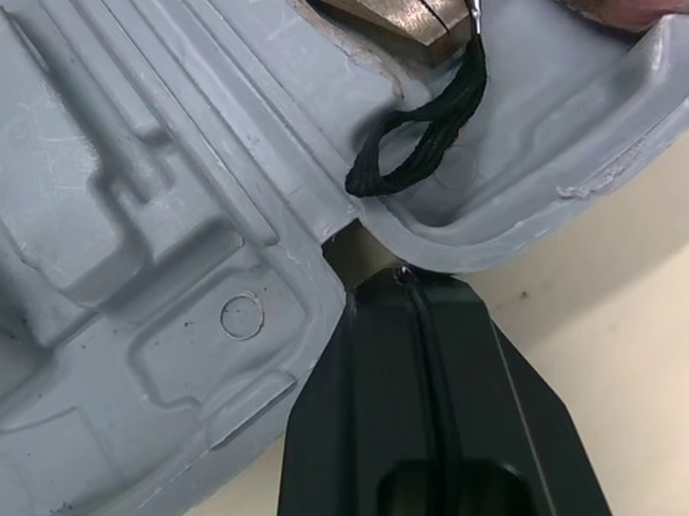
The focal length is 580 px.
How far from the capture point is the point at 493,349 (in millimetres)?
74

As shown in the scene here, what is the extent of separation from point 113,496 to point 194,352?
2.8 centimetres

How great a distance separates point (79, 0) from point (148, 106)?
0.028 meters

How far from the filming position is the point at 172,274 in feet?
0.344

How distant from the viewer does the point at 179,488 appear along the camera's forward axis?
0.282 ft

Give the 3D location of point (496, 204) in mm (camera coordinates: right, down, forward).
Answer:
(24, -9, 90)

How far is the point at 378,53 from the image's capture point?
106 mm

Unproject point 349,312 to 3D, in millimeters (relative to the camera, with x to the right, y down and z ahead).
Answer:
(1, 8, 84)

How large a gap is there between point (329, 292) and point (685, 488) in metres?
0.073

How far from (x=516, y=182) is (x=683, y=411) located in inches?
2.09

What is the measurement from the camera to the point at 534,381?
0.071m

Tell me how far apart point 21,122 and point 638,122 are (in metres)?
0.107

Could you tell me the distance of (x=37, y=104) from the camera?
0.349 ft

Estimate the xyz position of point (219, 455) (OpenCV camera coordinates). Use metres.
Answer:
(-0.018, 0.029, 0.085)

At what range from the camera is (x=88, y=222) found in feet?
0.327

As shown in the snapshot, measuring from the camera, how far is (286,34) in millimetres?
101

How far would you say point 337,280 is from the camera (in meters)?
0.089

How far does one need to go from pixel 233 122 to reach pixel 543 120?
57 millimetres
